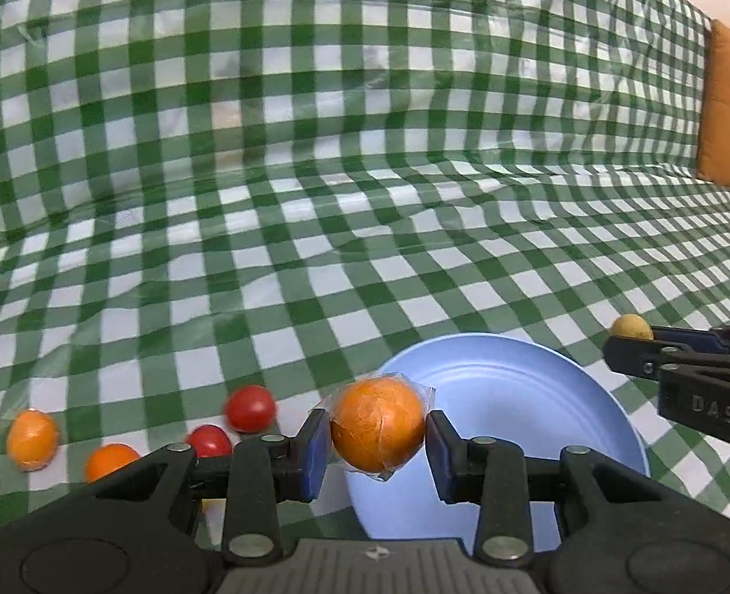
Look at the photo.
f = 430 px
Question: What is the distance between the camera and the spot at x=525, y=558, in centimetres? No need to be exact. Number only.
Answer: 5

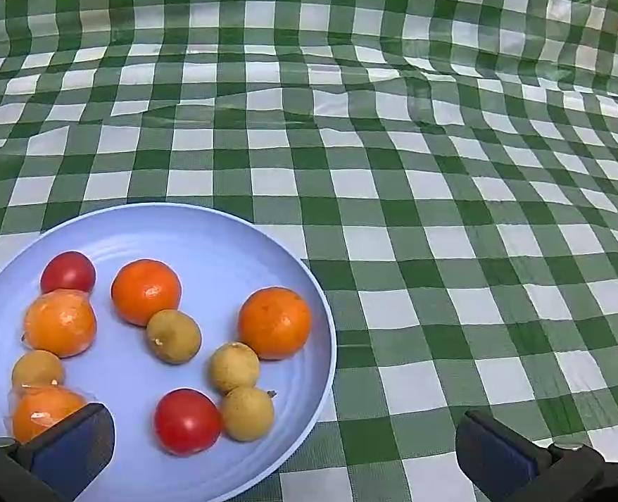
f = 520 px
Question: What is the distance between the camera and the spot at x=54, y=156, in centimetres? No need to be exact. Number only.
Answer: 39

